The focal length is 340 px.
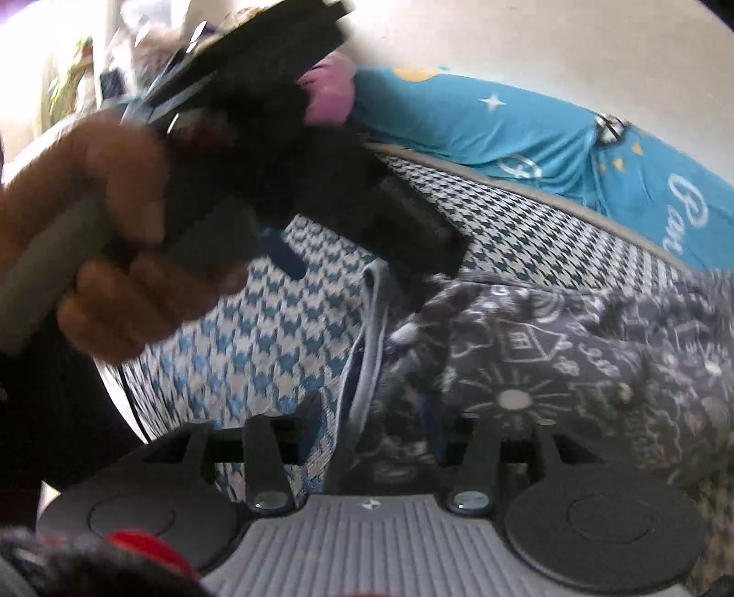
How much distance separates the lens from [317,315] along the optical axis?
0.285 metres

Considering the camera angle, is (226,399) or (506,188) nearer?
(226,399)

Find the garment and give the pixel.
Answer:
[550,367]

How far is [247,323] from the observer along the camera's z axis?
0.276 meters

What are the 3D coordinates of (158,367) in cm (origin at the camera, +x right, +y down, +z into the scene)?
(-18.2, 4.1, 25.0)

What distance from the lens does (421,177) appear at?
528 millimetres

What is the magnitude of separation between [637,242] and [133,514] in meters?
0.577

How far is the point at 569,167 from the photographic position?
429 mm

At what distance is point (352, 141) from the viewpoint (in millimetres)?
112

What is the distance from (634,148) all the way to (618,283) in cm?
26.4

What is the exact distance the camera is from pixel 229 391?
0.738ft

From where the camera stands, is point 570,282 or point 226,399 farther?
point 570,282

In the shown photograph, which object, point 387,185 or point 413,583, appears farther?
point 387,185

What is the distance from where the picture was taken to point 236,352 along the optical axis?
0.252m

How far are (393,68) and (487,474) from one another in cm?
79.2

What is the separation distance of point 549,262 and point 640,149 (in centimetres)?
30.4

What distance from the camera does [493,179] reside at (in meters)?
0.515

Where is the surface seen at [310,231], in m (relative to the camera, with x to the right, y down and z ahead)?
(-0.073, -0.106, 0.401)
